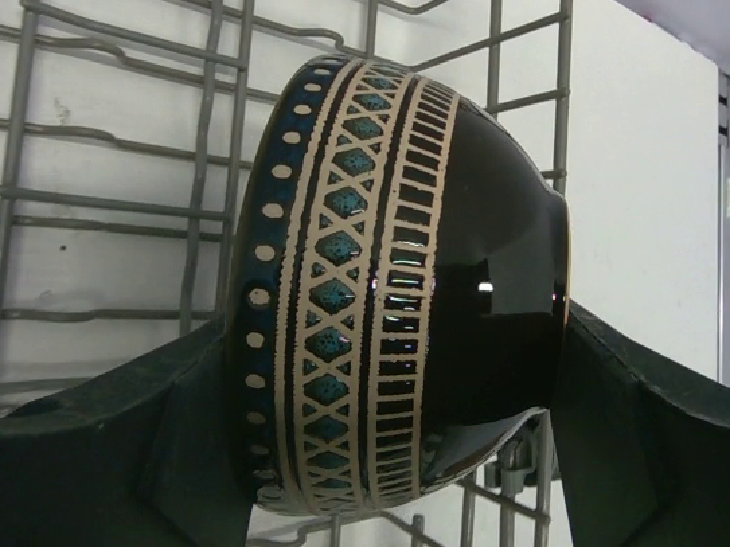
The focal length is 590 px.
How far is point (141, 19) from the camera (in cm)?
20.4
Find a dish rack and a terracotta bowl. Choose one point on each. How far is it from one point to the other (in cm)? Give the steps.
Dish rack: at (209, 69), depth ≈ 21.6 cm
Terracotta bowl: at (398, 304), depth ≈ 9.7 cm
Gap across the image ≈ 10.3 cm
Depth gap = 21.6 - 9.7 = 11.9 cm
Distance = √(gap across the image² + depth gap²) = √(10.3² + 11.9²) = 15.7 cm
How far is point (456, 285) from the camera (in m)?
0.102
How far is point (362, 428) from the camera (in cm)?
10.0
